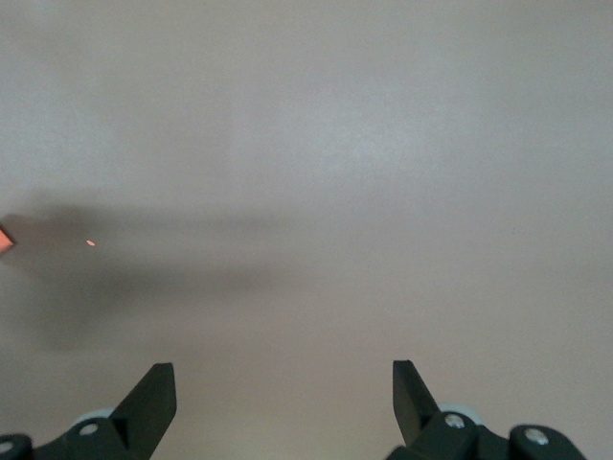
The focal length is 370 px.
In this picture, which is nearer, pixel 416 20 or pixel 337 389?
pixel 416 20

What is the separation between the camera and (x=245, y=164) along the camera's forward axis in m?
0.592

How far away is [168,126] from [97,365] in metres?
0.432

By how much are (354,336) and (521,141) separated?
1.395ft

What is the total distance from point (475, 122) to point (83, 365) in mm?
779

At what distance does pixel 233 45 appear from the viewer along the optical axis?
0.561 m

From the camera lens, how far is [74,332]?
63.2 centimetres

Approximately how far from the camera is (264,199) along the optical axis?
1.975ft

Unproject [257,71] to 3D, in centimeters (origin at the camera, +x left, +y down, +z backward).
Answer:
(8.0, -24.7, -56.9)

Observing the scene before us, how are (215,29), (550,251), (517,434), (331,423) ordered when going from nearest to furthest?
(517,434), (215,29), (550,251), (331,423)

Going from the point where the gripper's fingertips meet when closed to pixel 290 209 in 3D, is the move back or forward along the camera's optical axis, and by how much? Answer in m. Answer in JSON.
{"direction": "forward", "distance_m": 0.442}

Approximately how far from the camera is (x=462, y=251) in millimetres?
624

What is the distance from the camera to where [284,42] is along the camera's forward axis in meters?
0.563

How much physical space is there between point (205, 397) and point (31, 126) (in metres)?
0.530

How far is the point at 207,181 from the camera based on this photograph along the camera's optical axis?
1.952 ft

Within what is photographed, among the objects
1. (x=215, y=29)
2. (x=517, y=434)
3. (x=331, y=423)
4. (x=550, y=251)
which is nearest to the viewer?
(x=517, y=434)

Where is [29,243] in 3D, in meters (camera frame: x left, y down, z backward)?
(0.461, 0.020, -0.604)

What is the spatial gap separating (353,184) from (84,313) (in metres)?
0.505

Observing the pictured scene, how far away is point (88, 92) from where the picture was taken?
0.567m

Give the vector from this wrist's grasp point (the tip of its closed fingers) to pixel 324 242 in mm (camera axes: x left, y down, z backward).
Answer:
(-36, -41, -452)

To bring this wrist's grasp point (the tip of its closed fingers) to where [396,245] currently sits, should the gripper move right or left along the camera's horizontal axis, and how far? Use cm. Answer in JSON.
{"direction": "right", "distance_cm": 15.6}

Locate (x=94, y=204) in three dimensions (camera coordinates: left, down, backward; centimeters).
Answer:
(34.8, -4.4, -59.7)

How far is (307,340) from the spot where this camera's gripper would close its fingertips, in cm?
49.8

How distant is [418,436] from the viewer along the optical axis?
0.114m

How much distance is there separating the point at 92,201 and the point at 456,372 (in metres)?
0.688

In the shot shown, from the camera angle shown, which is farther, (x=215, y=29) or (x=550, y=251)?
(x=550, y=251)

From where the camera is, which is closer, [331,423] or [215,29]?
[215,29]
